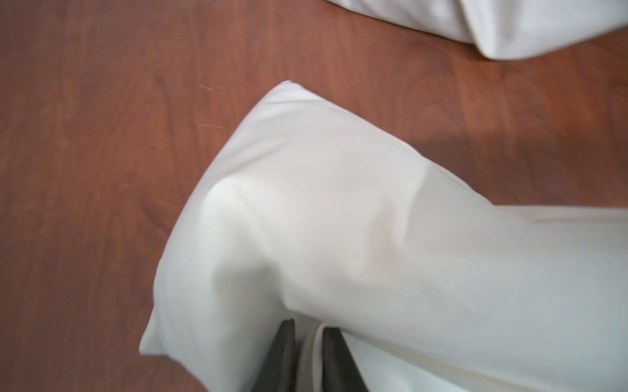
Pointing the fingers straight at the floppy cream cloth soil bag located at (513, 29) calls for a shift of 138 mm to the right and 119 mm up.
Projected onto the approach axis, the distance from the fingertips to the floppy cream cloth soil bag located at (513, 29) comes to 120 mm.
